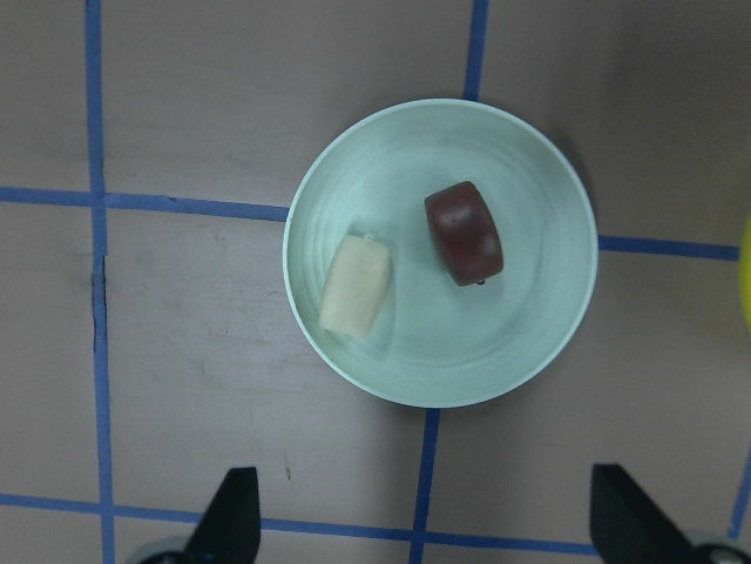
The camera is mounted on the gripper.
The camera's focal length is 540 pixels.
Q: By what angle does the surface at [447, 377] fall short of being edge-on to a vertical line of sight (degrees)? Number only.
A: 58
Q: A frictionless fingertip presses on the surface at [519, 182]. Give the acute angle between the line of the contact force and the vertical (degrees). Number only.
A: 9
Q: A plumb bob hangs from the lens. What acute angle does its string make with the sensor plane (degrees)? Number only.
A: 77
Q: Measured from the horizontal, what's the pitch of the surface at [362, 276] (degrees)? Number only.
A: 26
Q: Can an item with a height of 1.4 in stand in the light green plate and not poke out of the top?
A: Nope.
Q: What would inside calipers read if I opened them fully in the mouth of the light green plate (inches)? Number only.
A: 7.5
